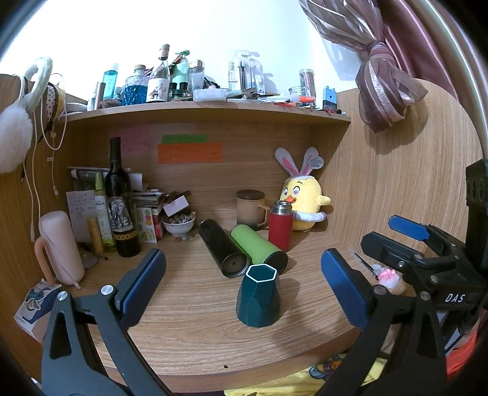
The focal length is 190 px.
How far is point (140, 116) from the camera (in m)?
0.364
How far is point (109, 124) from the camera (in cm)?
39.8
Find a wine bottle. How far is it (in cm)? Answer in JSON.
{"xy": [117, 189], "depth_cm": 35.5}
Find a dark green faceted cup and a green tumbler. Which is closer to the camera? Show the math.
Dark green faceted cup: pixel (260, 293), depth ~ 23.2 cm
Green tumbler: pixel (261, 252), depth ~ 36.6 cm
Comparison: 23.2 < 36.6
Closer: dark green faceted cup
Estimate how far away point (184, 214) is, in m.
0.526
